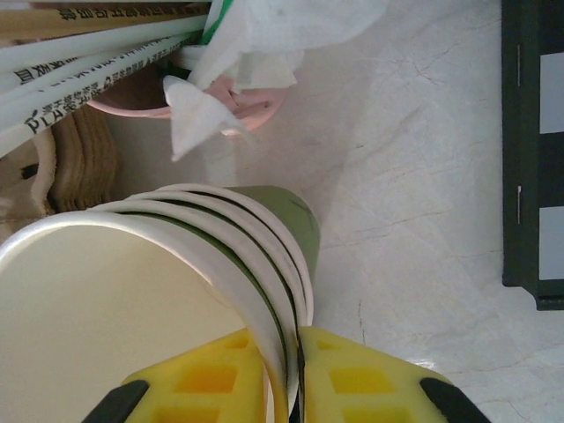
**From this vantage point, how far off is the top lidless cup at column 106, row 300, in centimeters? Answer in a sentence.**
The z-distance from the camera to the top lidless cup at column 106, row 300 is 13.0 centimeters.

**Which is farther from the spot the photo was taken from, the point at column 463, row 49 or the point at column 536, row 149? Answer in a sentence.**
Between the point at column 463, row 49 and the point at column 536, row 149, the greater distance from the camera belongs to the point at column 463, row 49.

**What's the range from the camera to the point at column 261, row 311, in centimeters? Answer in a sentence.**
The range from the camera to the point at column 261, row 311 is 8.1 centimeters.

**Who's farther from the camera here, the point at column 441, row 363 or the point at column 508, row 55? Answer in a sentence.**
Of the point at column 441, row 363 and the point at column 508, row 55, the more distant from the viewpoint is the point at column 441, row 363.

**Find the depth of the point at column 400, row 279. Report lengths in centimeters. Answer in a sentence.**
The estimated depth of the point at column 400, row 279 from the camera is 24.5 centimeters.

